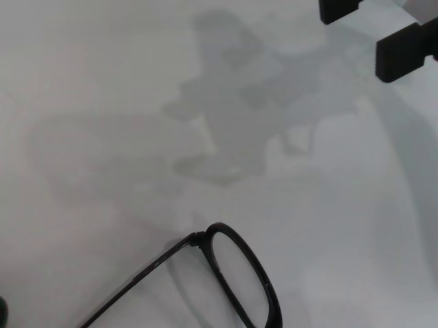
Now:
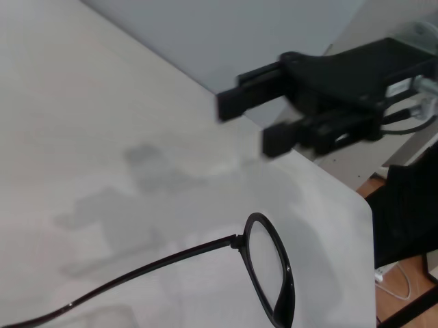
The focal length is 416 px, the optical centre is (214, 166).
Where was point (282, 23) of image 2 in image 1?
out of view
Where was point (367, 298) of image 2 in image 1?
out of view
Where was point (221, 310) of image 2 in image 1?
[332, 204]
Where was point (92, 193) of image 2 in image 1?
[188, 50]
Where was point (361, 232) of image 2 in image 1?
out of view
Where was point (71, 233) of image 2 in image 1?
[162, 93]
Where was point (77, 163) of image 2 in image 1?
[172, 14]
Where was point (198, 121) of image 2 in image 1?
out of view
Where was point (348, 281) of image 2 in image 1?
out of view
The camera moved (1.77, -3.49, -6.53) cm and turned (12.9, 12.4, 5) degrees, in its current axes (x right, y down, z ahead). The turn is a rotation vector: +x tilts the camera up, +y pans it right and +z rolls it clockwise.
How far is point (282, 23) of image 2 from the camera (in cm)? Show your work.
Match in image 1: out of view, so can't triangulate
Estimated depth ≈ 55.2 cm
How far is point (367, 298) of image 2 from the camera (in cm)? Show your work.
Match in image 1: out of view, so can't triangulate
Estimated depth ≈ 47.1 cm
